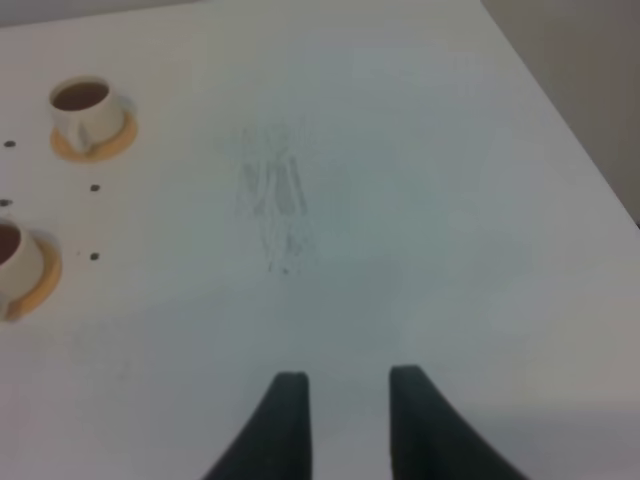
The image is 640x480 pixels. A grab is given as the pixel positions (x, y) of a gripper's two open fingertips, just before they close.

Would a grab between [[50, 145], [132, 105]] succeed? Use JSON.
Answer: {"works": true}

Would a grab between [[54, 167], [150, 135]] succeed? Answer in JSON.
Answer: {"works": false, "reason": "slips"}

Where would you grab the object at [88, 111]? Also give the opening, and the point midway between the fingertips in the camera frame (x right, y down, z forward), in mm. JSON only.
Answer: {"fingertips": [[43, 134], [135, 106]], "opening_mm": 72, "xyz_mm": [-177, -96, 473]}

